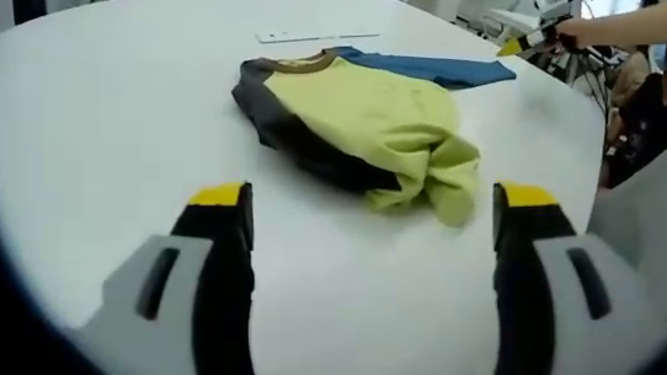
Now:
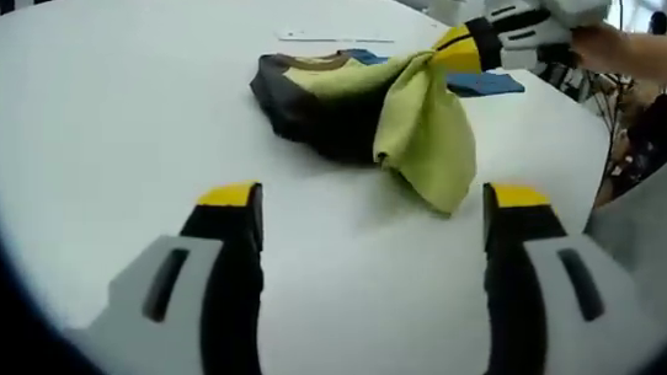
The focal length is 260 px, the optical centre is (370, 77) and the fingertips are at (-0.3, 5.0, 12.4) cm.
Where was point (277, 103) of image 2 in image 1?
[261, 110]
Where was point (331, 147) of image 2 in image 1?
[321, 152]
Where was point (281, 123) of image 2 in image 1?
[266, 129]
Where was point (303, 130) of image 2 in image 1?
[290, 135]
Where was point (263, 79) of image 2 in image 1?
[246, 86]
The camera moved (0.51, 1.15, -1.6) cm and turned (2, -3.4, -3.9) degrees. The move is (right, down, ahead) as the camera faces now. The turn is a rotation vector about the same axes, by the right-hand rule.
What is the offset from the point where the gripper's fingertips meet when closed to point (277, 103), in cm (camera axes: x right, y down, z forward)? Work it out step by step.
Match in image 1: (261, 110)
Lens distortion: small
Corrected for the turn = (261, 110) rotated by (-2, 3.4, 3.9) degrees = (276, 112)
Parallax in y = 112 − 103 = 9 px, too small to triangulate
Depth ≈ 26.3 cm
Right of the camera ≈ -9.9 cm
Down from the camera ≈ 2.8 cm
Offset = (right, down, depth) − fingertips = (-9.9, 2.8, 26.3) − (-0.3, 5.0, 12.4) = (-9.6, -2.2, 13.9) cm
Between the fingers? no
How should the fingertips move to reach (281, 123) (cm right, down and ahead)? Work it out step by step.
Match in image 1: (266, 129)
Lens distortion: too large to triangulate
Depth ≈ 25.7 cm
Right of the camera ≈ -9.3 cm
Down from the camera ≈ 4.8 cm
Offset = (right, down, depth) − fingertips = (-9.3, 4.8, 25.7) − (-0.3, 5.0, 12.4) = (-9.0, -0.2, 13.3) cm
Between the fingers? no
